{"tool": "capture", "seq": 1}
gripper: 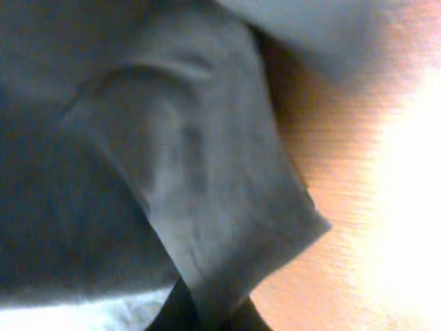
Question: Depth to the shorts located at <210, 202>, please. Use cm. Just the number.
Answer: 9.3

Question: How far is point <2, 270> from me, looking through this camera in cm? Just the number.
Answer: 13.9

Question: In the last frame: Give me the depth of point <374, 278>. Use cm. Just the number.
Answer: 9.5

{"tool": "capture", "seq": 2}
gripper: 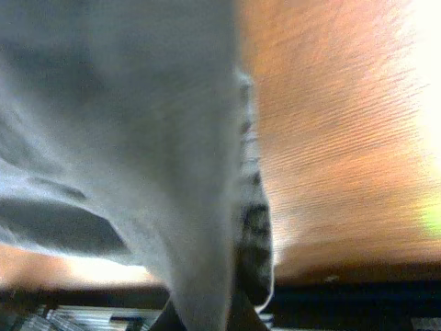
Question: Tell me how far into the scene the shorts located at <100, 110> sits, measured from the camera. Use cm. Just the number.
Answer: 12.6

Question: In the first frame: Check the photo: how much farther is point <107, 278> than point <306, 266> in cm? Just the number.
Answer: 2.2

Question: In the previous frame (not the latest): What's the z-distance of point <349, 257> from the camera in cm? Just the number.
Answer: 9.4

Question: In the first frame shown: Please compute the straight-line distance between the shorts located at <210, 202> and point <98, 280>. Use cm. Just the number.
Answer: 7.3

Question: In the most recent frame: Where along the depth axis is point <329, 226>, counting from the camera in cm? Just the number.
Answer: 14.9

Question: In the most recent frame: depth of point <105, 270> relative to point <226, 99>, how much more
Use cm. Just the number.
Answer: 13.6

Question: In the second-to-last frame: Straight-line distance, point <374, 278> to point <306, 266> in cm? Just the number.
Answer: 2.1

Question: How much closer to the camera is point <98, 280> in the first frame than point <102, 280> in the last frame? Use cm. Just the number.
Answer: 13.9

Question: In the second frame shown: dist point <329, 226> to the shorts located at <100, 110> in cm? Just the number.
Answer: 12.0

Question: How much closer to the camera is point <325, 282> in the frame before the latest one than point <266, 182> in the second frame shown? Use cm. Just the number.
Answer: 3.4

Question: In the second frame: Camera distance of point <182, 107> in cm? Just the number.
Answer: 11.9

